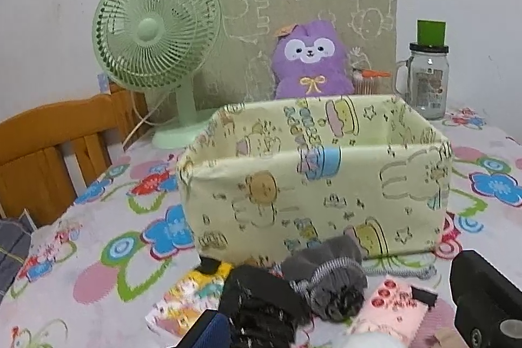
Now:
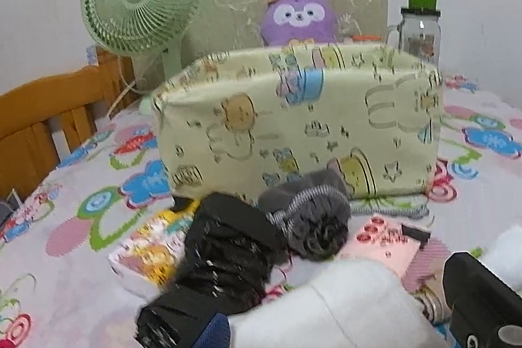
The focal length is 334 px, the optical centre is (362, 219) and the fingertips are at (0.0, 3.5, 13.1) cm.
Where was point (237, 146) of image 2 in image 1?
[261, 217]
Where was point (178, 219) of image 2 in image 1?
[208, 283]
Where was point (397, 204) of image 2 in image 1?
[408, 263]
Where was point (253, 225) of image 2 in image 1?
[280, 297]
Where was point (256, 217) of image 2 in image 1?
[282, 287]
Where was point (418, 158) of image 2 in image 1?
[427, 224]
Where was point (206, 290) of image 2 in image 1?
out of view
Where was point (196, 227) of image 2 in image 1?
[229, 298]
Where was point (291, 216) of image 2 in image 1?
[313, 287]
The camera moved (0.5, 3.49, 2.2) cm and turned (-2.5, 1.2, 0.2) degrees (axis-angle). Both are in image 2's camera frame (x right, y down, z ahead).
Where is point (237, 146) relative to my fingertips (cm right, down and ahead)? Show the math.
Same point in image 1: (261, 217)
Lens distortion: too large to triangulate
Estimated depth ≈ 19.9 cm
Right of the camera ≈ -8.0 cm
Down from the camera ≈ -4.6 cm
From the fingertips = (right, down, depth) - fingertips = (-8.0, -4.6, 19.9) - (0.0, 3.5, 13.1) = (-8.0, -8.1, 6.8) cm
Between the fingers? no
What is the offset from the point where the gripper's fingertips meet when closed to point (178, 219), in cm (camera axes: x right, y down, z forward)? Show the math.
Same point in image 1: (208, 283)
Lens distortion: too large to triangulate
Estimated depth ≈ 18.7 cm
Right of the camera ≈ -11.6 cm
Down from the camera ≈ 0.0 cm
From the fingertips = (right, down, depth) - fingertips = (-11.6, 0.0, 18.7) - (0.0, 3.5, 13.1) = (-11.6, -3.5, 5.6) cm
Between the fingers? no
